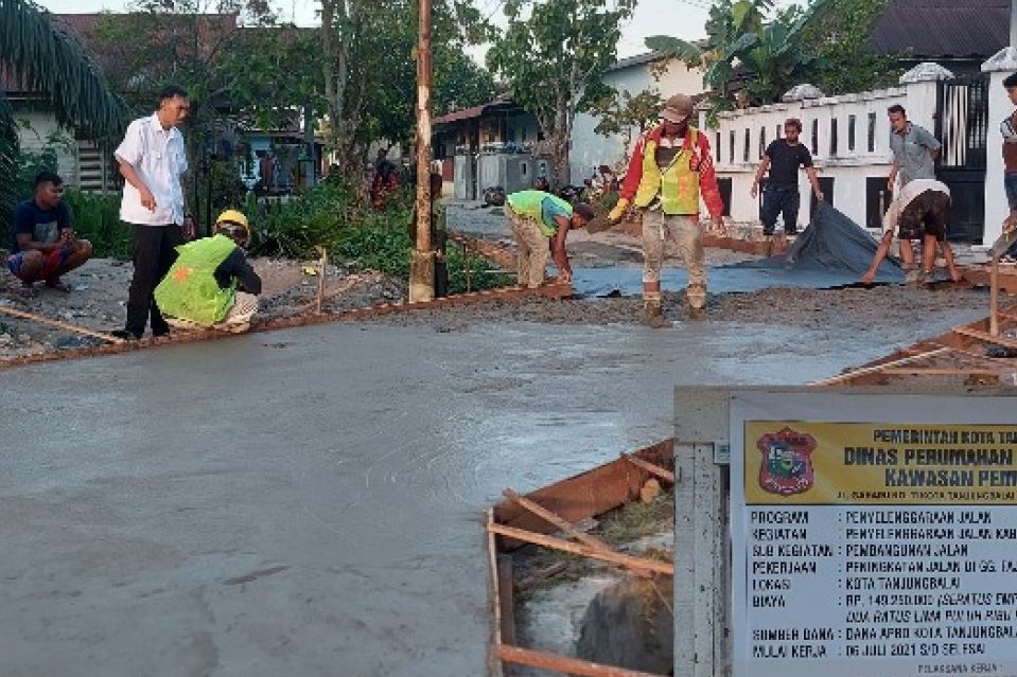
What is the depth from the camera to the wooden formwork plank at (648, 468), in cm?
489.8
